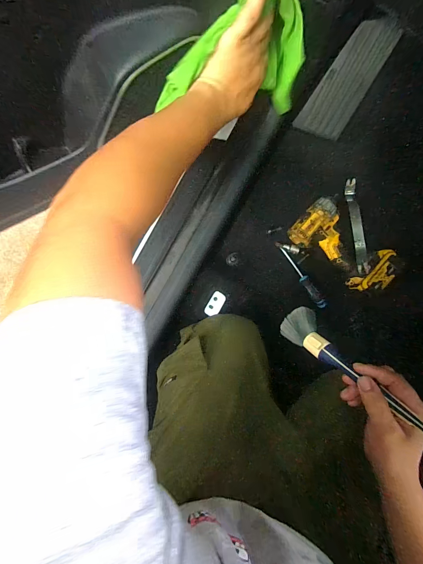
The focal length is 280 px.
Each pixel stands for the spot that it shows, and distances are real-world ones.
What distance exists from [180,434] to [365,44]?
78.4 centimetres

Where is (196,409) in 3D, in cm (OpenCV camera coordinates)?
(-2.4, 20.6, 45.6)

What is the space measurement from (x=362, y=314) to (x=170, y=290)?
44.1 cm

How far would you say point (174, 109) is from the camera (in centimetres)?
30.8

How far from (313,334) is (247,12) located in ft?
1.359

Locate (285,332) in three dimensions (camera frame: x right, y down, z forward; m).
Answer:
(0.117, 0.080, 0.446)

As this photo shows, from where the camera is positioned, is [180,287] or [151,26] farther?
[180,287]

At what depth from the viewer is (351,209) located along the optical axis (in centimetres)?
66.5

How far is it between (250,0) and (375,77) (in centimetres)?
41.5

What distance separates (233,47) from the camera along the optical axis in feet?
1.102

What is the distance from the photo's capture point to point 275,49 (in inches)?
16.73

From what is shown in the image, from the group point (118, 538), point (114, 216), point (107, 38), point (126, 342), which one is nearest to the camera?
point (118, 538)

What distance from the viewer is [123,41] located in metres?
0.328

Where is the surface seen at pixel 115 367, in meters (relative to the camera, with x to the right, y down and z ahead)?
(-0.058, 0.051, 0.169)

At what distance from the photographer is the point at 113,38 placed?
324 millimetres

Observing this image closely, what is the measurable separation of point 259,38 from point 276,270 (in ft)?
1.494

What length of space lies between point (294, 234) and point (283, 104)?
26.1 cm

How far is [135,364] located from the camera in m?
0.188

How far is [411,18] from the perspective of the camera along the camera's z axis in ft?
1.579

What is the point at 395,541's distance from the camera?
345 millimetres

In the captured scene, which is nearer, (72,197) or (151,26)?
(72,197)

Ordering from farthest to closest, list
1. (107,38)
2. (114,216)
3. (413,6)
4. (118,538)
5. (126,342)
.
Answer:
(413,6), (107,38), (114,216), (126,342), (118,538)

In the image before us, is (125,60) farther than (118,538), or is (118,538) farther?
(125,60)
